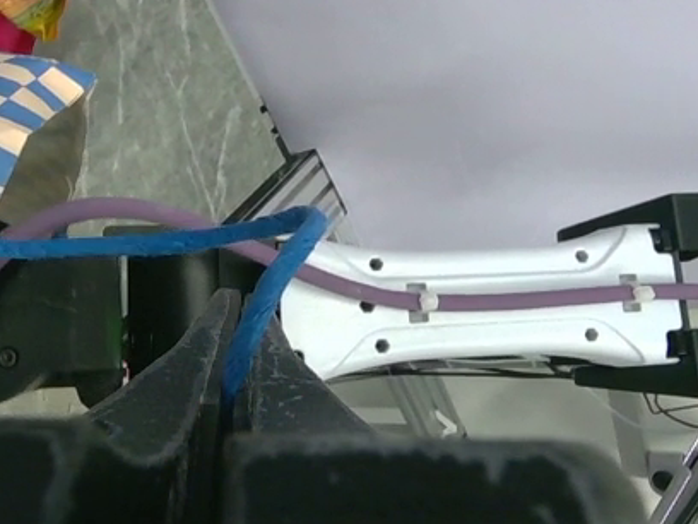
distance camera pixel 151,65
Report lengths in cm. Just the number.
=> 61.5
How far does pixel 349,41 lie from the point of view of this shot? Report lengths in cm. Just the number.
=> 71.6
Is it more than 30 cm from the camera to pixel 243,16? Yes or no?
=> yes
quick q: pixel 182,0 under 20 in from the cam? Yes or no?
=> no
